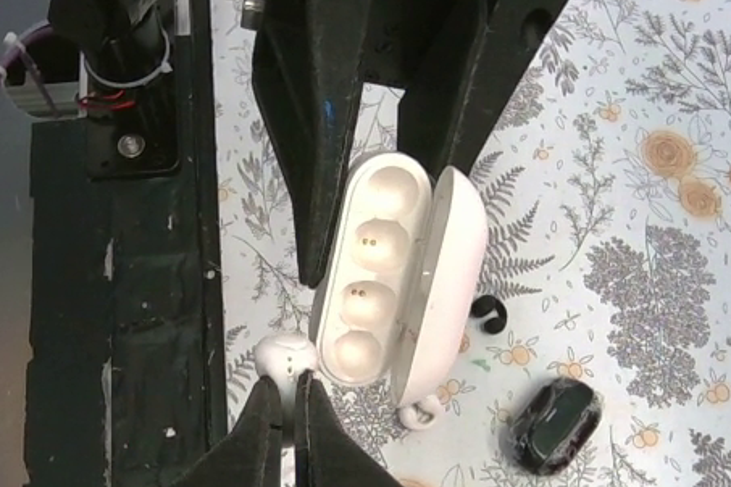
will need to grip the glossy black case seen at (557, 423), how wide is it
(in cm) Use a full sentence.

A gripper closing on the glossy black case seen at (557, 423) needs an opening of about 4.0 cm.

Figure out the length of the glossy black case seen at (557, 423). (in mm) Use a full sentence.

The object referred to as the glossy black case seen at (557, 423) is roughly 67 mm long.

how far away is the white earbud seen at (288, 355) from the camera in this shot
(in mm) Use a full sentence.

The white earbud seen at (288, 355) appears at a camera distance of 147 mm.

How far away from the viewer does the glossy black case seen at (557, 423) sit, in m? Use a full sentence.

Along the camera's viewing axis, the glossy black case seen at (557, 423) is 0.383 m out.

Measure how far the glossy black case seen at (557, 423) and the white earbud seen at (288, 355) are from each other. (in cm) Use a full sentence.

A string stretched from the glossy black case seen at (557, 423) to the white earbud seen at (288, 355) would measure 29.1 cm.

